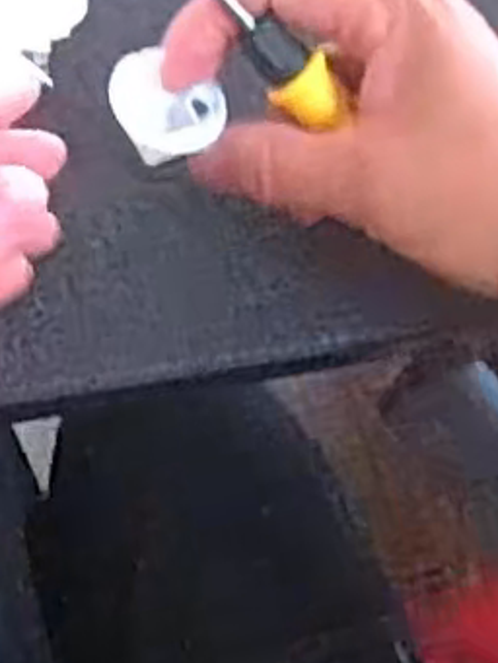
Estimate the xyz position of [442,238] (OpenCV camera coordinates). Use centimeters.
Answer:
(4.9, -2.4, 32.3)

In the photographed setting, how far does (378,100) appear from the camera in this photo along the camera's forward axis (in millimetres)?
322

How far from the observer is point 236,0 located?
12.93 inches

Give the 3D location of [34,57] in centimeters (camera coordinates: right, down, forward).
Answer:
(-6.7, -8.5, 38.2)

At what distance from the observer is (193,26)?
13.13 inches

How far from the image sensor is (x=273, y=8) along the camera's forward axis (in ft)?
1.080

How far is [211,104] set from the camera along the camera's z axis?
35.1 cm

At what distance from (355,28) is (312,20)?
1.2cm

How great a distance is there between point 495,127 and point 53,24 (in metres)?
0.146

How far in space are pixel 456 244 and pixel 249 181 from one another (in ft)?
0.190

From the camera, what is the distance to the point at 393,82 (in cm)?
31.9

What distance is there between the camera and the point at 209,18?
0.332m

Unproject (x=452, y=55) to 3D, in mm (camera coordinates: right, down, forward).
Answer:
(51, -70, 317)

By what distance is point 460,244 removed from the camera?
12.70 inches

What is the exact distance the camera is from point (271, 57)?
335 millimetres
